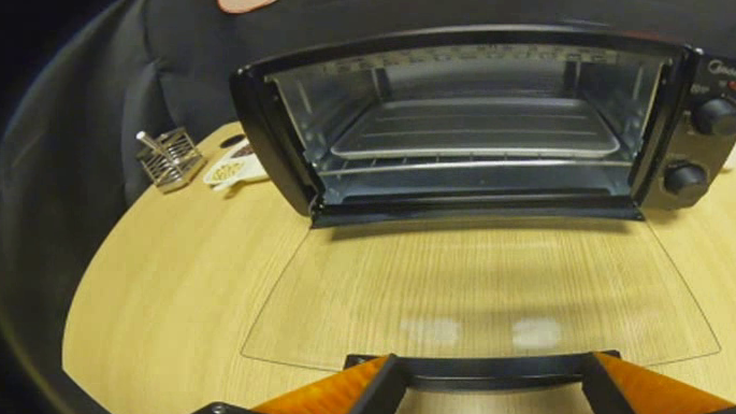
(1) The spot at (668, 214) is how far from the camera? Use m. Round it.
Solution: Close to 0.24 m.
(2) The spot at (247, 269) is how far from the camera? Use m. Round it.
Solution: Close to 0.35 m.
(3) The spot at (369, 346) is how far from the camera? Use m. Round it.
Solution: Close to 0.24 m.
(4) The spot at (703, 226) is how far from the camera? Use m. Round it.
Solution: Close to 0.22 m.
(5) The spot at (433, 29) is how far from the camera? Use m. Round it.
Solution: Close to 0.19 m.
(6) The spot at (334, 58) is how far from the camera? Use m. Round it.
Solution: Close to 0.22 m.
